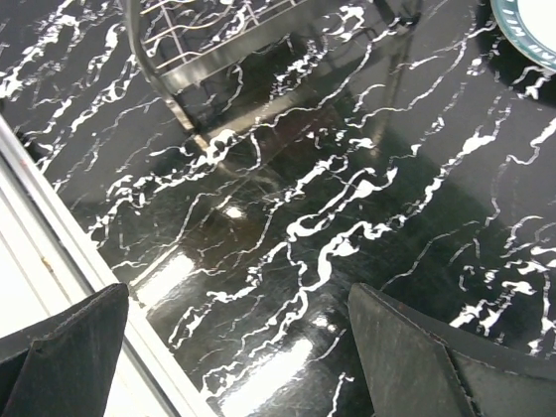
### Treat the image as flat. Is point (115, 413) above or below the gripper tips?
below

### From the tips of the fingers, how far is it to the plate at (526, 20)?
41.1 cm

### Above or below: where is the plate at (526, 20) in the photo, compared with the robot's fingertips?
above

